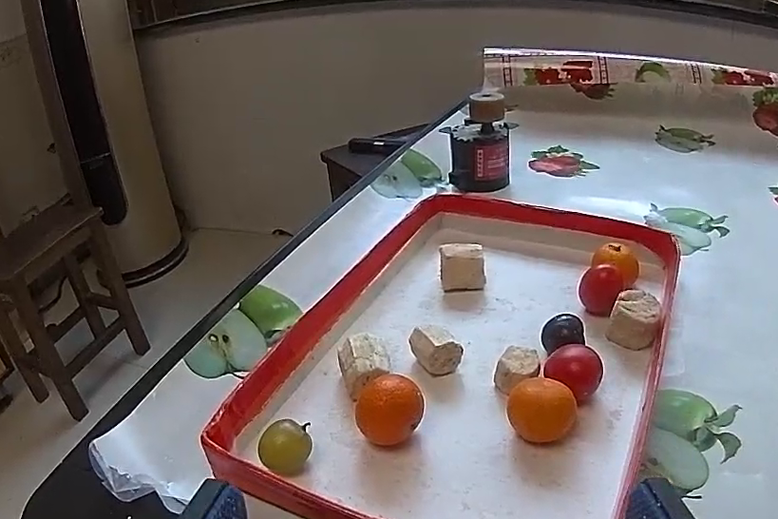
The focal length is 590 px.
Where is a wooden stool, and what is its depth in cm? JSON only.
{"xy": [48, 243], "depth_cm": 125.3}
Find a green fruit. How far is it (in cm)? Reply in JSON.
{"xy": [286, 441], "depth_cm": 28.2}
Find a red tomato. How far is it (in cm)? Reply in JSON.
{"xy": [571, 363], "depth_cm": 30.9}
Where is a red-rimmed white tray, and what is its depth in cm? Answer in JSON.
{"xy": [471, 501], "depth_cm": 27.1}
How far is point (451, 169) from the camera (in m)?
0.555
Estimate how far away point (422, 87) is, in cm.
161.6
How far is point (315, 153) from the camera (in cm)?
187.1
